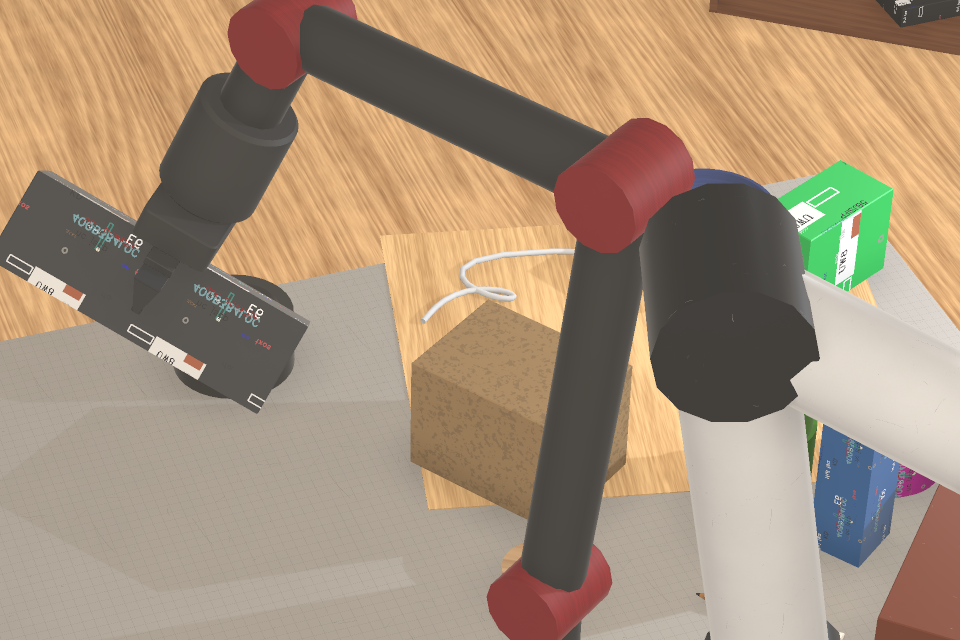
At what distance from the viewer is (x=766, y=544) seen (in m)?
1.72

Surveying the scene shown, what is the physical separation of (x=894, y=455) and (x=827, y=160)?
2.17 meters

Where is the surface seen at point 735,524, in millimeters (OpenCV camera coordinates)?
(143, 114, 1710)

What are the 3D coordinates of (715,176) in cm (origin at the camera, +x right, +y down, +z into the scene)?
(19.7, -12.0, 256.1)

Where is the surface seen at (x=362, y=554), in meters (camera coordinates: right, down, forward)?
(-0.086, 0.171, 2.235)

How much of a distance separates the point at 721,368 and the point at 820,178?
0.88 meters

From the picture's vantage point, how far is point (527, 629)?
203.0 cm

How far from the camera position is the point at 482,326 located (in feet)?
7.51

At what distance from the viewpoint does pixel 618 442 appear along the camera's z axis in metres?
2.29

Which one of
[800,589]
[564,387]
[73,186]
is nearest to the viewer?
[800,589]

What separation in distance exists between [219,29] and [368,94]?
2085mm

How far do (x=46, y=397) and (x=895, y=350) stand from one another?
93.0 centimetres

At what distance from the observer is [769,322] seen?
5.254ft

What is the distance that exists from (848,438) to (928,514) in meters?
0.08

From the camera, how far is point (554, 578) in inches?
79.02

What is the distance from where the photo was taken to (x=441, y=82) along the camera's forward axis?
1886mm

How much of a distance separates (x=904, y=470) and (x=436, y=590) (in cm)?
36.2

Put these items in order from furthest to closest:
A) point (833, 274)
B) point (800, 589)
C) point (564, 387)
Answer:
point (833, 274) > point (564, 387) > point (800, 589)

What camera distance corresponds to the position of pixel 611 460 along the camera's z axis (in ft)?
7.52

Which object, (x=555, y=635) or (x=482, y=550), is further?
(x=482, y=550)

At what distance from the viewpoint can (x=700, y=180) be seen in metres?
2.56

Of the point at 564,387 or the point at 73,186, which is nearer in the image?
the point at 564,387

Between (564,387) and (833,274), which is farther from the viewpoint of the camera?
(833,274)
